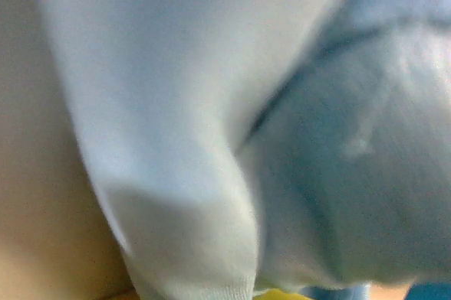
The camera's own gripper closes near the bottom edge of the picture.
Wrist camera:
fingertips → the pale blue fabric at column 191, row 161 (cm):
5.3
